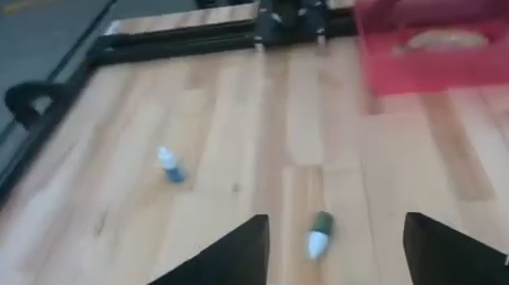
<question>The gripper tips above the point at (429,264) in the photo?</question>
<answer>Yes.</answer>
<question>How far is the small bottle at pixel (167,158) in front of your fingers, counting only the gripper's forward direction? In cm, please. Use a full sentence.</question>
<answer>For the fingertips to be even with the small bottle at pixel (167,158), the arm must advance 30.4 cm.</answer>
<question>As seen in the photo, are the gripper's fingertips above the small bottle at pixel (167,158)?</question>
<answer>No.</answer>
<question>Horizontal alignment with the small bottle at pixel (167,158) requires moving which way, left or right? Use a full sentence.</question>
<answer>The small bottle at pixel (167,158) is positioned to the gripper's left.</answer>
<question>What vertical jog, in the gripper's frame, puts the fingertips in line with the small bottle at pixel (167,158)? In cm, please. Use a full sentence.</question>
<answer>The up/down move of the end effector in its own frame that lines it up with the small bottle at pixel (167,158) is 8.0 cm down.</answer>
